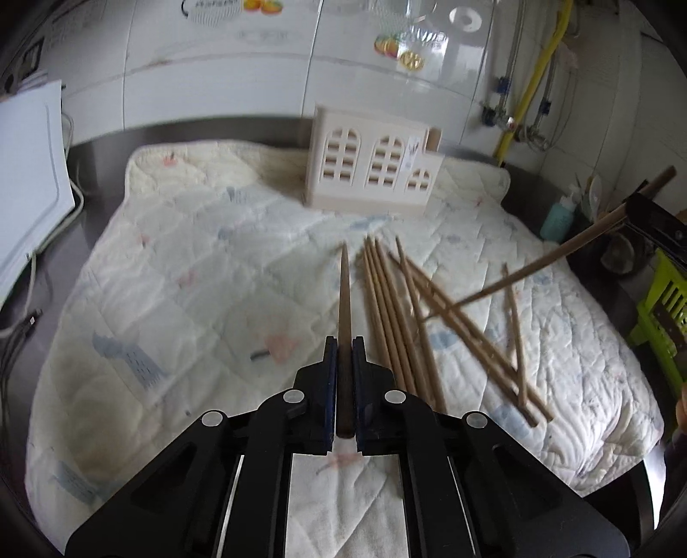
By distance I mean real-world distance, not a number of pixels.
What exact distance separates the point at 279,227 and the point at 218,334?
164mm

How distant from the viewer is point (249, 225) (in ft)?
0.981

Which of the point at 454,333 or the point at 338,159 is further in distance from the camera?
the point at 338,159

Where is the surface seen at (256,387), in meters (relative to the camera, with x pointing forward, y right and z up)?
(0.157, -0.059, -0.073)

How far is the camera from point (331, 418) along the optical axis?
2.82 inches

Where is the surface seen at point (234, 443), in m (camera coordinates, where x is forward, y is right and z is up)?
(0.063, -0.034, -0.050)

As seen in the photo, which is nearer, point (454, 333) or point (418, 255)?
point (454, 333)

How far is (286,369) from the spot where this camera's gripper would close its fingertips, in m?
0.065

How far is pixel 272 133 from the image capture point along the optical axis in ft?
1.206

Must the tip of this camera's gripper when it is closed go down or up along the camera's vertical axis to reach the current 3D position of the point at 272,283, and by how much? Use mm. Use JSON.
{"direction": "up", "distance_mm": 30}

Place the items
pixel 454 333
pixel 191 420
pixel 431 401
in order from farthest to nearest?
pixel 454 333, pixel 431 401, pixel 191 420

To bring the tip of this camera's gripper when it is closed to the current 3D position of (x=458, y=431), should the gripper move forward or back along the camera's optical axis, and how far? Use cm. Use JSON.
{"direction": "back", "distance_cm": 6.6}

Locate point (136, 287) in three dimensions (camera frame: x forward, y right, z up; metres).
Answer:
(0.192, -0.198, -0.010)

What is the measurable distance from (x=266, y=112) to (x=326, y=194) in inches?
7.52

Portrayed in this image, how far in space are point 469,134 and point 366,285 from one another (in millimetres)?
452

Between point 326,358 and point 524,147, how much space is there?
709 millimetres

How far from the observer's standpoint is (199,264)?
233 millimetres

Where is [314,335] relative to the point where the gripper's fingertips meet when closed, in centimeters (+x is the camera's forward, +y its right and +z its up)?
(6.8, -2.4, -0.9)

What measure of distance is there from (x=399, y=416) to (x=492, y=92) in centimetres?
62.3

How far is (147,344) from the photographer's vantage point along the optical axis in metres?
0.155

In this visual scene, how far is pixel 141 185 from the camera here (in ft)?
1.050

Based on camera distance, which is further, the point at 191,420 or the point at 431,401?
the point at 431,401

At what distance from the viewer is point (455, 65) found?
13.86 inches

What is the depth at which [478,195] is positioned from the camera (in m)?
0.530

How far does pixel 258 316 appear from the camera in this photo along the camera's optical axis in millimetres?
202

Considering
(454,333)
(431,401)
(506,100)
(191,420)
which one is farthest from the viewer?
(506,100)

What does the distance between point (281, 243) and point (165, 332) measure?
156 millimetres
